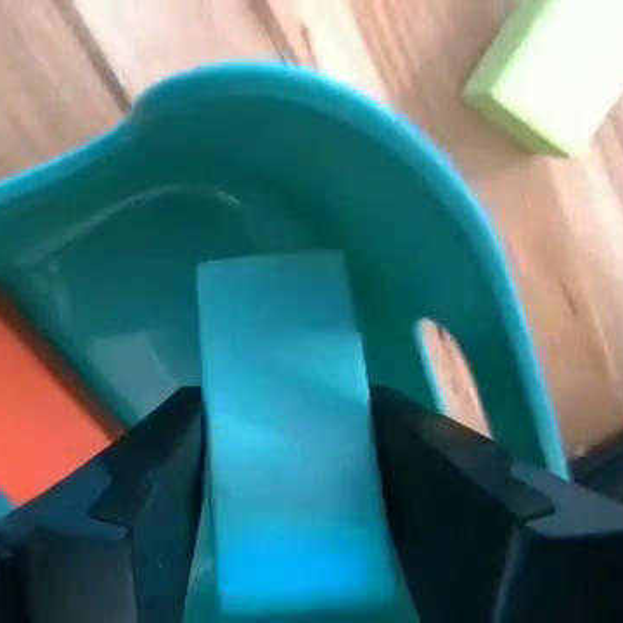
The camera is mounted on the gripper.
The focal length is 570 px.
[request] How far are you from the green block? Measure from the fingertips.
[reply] 4.1 inches
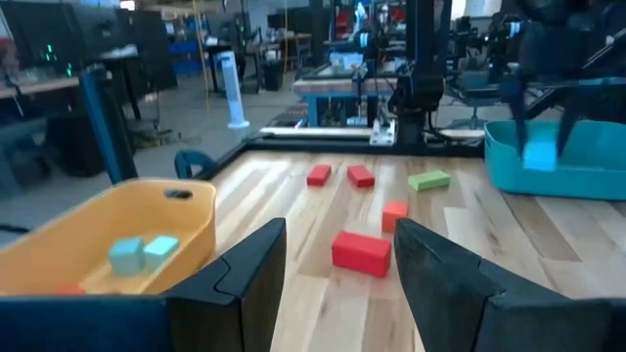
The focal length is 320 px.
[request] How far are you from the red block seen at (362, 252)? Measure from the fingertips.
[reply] 9.3 inches
